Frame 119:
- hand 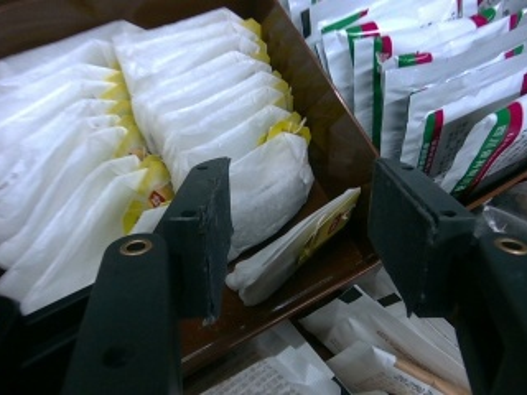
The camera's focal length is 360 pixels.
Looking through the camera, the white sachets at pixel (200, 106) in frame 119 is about 131 mm away.
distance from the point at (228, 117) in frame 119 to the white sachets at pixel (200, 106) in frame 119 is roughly 11 mm
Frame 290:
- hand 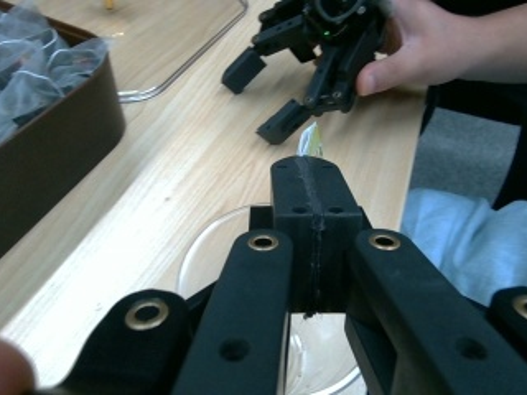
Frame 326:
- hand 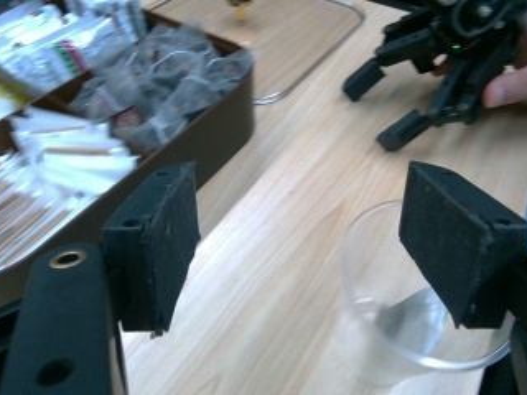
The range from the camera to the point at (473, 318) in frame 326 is 79 mm.
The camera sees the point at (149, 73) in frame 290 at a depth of 339 mm.
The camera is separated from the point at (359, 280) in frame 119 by 106 mm.
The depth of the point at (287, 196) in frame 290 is 99 mm.
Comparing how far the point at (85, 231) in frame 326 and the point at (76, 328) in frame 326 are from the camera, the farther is the point at (85, 231) in frame 326.
